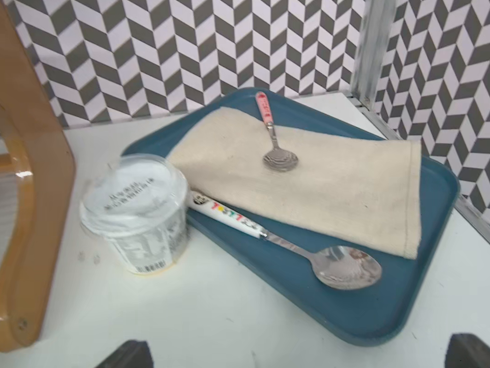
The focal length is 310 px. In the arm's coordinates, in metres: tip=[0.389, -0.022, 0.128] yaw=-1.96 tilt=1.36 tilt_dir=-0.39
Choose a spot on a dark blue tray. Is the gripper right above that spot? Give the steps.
Dark blue tray: at (364, 315)
Going straight down, the gripper lands: below the image
Gap right in the image: about 0.067 m
Gap up in the image: about 0.069 m
Image right, in the arm's axes = (cos(yaw), sin(yaw)) = (cos(-1.96), sin(-1.96)) = (-0.379, -0.925)
Image up, in the arm's axes = (-sin(yaw), cos(yaw)) = (0.925, -0.379)
Move = gap right * image right + gap up * image up = 0.067 * (-0.379, -0.925) + 0.069 * (0.925, -0.379) = (0.038, -0.088) m
New position = tip + move = (0.389, -0.022) + (0.038, -0.088) = (0.427, -0.110) m
Distance to move = sqrt(0.038^2 + (-0.088)^2) = 0.096 m
Lined up (within 0.02 m)? 0.096 >= 0.02, so no
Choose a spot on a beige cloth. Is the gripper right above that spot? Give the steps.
Beige cloth: at (349, 191)
Going straight down, the gripper lands: below the image
Gap right in the image: about 0.074 m
Gap up in the image: about 0.172 m
Image right, in the arm's axes = (cos(yaw), sin(yaw)) = (cos(-1.96), sin(-1.96)) = (-0.379, -0.925)
Image up, in the arm's axes = (-sin(yaw), cos(yaw)) = (0.925, -0.379)
Move = gap right * image right + gap up * image up = 0.074 * (-0.379, -0.925) + 0.172 * (0.925, -0.379) = (0.131, -0.134) m
New position = tip + move = (0.389, -0.022) + (0.131, -0.134) = (0.520, -0.156) m
Distance to move = sqrt(0.131^2 + (-0.134)^2) = 0.187 m
Lined up (within 0.02 m)? 0.187 >= 0.02, so no
